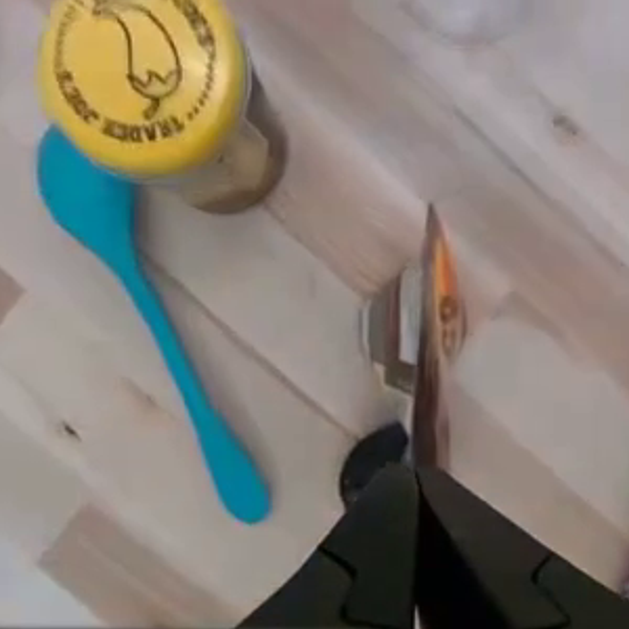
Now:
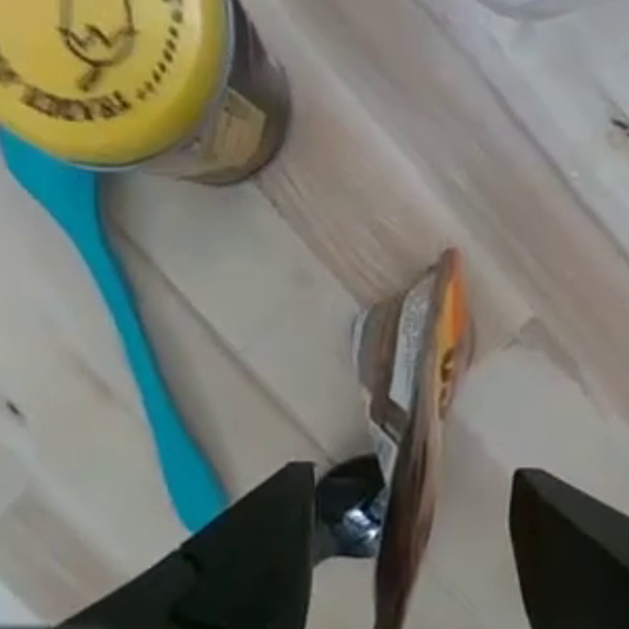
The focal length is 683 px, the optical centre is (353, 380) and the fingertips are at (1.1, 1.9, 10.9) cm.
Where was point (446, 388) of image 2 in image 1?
[446, 337]
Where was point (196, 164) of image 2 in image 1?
[223, 182]
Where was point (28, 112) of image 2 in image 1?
[105, 140]
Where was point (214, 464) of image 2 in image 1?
[253, 456]
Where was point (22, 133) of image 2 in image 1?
[102, 157]
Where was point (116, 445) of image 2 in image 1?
[163, 450]
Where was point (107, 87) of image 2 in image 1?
[165, 113]
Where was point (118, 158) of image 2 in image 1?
[173, 169]
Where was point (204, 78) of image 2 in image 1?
[235, 100]
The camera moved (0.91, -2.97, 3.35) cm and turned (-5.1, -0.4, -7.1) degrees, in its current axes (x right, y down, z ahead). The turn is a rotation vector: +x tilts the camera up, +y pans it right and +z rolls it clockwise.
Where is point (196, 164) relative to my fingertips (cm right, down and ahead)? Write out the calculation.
In image 1: (223, 182)
Lens distortion: small
With the camera's turn undone = (223, 182) rotated by (5.1, 0.4, 7.1) degrees = (254, 100)
Shift in y = 100 - 164 = -64 px
Pixels from centre = 100 - 380 = -280 px
Depth = (focal length × move down - pixels from centre × move ahead) / shift = (683 × (-2.97) - (-280) × 3.35) / (-64) = (-2028.51 - (-938)) / (-64) = -1090.51 / (-64) = 17.0 cm
Right of the camera = (x - centre x) × depth / focal length = (196 - 353) × 17.0 / 683 = -3.9 cm
Down from the camera = (y - centre y) × depth / focal length = (164 - 380) × 17.0 / 683 = -5.4 cm
From the fingertips = (right, down, depth) - fingertips = (-3.9, -5.4, 17.0) - (1.1, 1.9, 10.9) = (-5.0, -7.3, 6.1) cm
If I closed now, would that point be between the fingertips? no
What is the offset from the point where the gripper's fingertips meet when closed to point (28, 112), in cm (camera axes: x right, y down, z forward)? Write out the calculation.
In image 1: (105, 140)
Lens distortion: small
With the camera's turn undone = (105, 140) rotated by (5.1, 0.4, 7.1) degrees = (137, 40)
Shift in x = 137 - 28 = 109 px
Pixels from centre = 137 - 353 = -216 px
Depth = (focal length × move right - pixels from centre × move ahead) / shift = (683 × 0.91 - (-216) × 3.35) / 109 = (621.53 - (-723.6)) / 109 = 1345.13 / 109 = 12.3 cm
Right of the camera = (x - centre x) × depth / focal length = (28 - 353) × 12.3 / 683 = -5.9 cm
Down from the camera = (y - centre y) × depth / focal length = (112 - 380) × 12.3 / 683 = -4.8 cm
From the fingertips = (right, down, depth) - fingertips = (-5.9, -4.8, 12.3) - (1.1, 1.9, 10.9) = (-7.0, -6.7, 1.4) cm
If I closed now, would that point be between the fingertips? no
